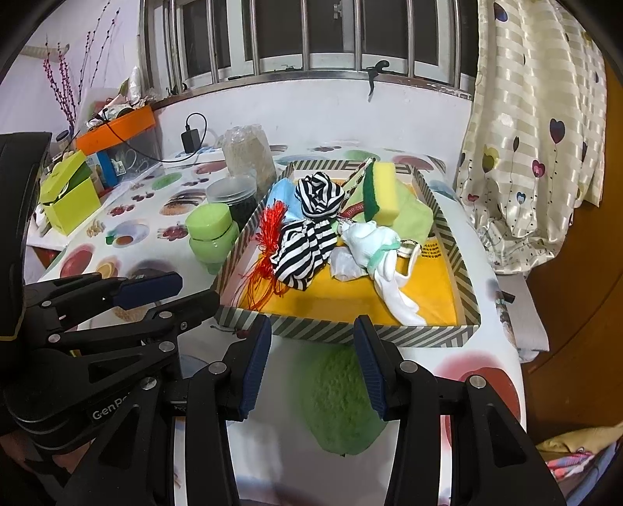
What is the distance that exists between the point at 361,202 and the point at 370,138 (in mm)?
447

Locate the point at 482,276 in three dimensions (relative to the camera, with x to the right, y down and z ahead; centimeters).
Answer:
(20.5, 1.9, 23.1)

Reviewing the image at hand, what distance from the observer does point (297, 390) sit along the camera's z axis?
0.535 feet

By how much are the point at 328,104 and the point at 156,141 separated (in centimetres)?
60.5

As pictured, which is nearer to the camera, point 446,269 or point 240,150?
point 446,269

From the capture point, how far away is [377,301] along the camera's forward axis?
0.212 meters

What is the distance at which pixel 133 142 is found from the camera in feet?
1.784

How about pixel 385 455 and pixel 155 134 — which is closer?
pixel 385 455

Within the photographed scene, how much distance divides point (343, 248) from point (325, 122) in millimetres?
508

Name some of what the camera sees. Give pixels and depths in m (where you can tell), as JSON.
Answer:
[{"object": "black-and-white striped cloth", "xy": [301, 255], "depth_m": 0.225}, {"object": "lime box", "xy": [70, 198]}, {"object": "red tassel", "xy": [269, 233], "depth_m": 0.255}, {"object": "orange bin", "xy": [116, 130]}, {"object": "crumpled white cloth", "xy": [370, 243], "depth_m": 0.198}, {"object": "yellow-and-green sponge", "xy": [379, 191], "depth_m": 0.219}]

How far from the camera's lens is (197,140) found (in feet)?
1.911

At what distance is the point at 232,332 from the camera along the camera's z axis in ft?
0.669

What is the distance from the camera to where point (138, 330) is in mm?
83

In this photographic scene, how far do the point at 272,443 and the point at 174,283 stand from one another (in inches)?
5.37

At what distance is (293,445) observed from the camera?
131 mm

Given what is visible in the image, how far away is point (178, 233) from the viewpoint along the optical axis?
324 mm

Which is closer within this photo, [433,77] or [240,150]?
[240,150]

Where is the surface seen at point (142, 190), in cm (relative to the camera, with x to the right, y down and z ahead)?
(-41.3, -17.4, 46.8)
